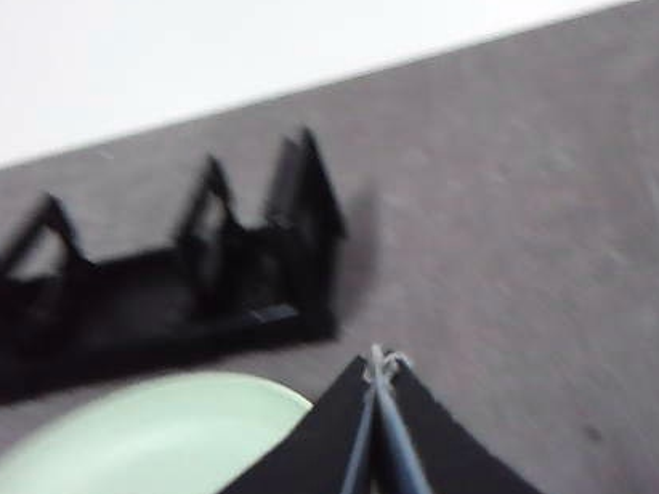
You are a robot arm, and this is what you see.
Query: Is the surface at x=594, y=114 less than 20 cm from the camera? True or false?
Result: False.
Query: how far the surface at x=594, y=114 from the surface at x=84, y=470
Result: 41.7 cm.
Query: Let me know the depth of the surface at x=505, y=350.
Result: 35.3 cm.
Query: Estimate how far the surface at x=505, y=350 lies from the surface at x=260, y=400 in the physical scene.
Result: 12.2 cm.
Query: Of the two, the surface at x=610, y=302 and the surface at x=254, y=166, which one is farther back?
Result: The surface at x=254, y=166.
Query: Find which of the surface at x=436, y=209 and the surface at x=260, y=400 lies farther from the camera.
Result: The surface at x=436, y=209.
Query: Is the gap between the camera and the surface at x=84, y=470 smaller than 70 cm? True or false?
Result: True.
